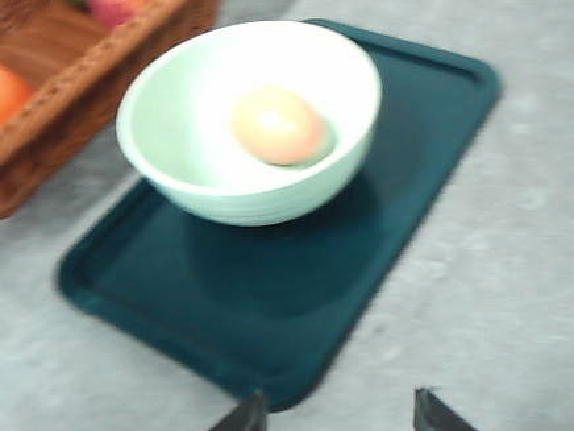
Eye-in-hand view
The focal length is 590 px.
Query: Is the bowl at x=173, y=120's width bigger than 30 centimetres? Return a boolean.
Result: False
